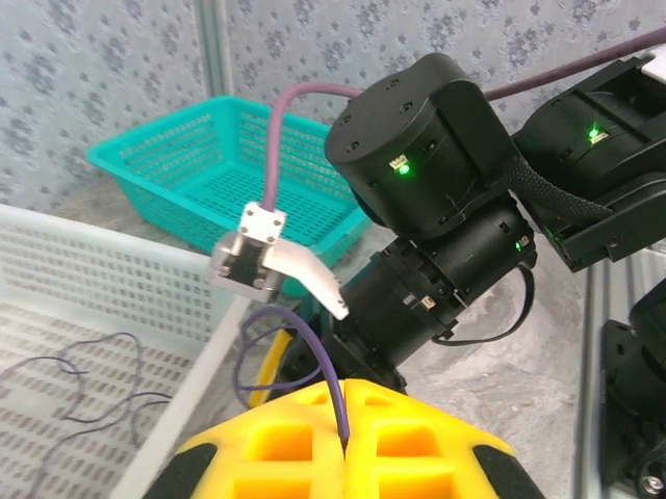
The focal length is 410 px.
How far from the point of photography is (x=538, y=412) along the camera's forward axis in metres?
0.39

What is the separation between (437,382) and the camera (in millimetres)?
410

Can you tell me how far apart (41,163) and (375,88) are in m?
0.58

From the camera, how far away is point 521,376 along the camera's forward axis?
421 millimetres

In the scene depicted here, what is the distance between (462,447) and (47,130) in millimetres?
685

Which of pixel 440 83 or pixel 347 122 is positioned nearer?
pixel 440 83

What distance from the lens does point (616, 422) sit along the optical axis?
37.7 cm

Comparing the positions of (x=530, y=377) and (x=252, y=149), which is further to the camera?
(x=252, y=149)

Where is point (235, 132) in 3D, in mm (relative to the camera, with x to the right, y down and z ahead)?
(-169, -195, 674)

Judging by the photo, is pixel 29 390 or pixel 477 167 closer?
pixel 477 167

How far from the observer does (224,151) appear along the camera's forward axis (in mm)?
682

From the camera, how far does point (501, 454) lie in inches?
2.38

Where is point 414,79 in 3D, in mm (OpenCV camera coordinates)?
(33, -74, 176)

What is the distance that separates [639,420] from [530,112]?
16.61 inches

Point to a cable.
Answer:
(324,362)

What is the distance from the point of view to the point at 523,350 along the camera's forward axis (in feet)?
1.46

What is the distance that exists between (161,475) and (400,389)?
0.594ft

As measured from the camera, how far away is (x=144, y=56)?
2.163ft
